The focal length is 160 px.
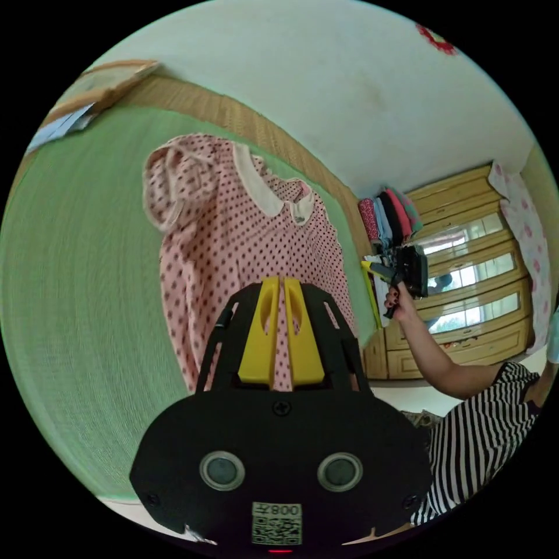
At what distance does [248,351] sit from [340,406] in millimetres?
46

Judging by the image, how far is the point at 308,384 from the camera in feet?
0.203

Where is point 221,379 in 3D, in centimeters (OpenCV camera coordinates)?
(-2.6, 4.0, 5.9)

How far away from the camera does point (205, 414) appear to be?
0.042m

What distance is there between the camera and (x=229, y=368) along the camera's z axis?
0.209 feet

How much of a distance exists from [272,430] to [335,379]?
33 mm

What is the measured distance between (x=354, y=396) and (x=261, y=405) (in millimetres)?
34

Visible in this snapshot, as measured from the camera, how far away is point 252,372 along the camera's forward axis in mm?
63

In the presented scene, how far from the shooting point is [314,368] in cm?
6.6

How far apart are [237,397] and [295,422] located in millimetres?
22

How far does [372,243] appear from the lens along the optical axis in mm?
1439

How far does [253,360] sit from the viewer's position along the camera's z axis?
0.068m

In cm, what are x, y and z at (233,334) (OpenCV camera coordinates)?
(-2.5, 2.6, 7.9)

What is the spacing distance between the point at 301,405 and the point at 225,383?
0.032 m

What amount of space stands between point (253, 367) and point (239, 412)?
0.022 m

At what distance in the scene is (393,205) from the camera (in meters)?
1.338

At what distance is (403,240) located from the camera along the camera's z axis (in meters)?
1.447

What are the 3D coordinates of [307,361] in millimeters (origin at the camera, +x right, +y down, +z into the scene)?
(11, 35, 68)
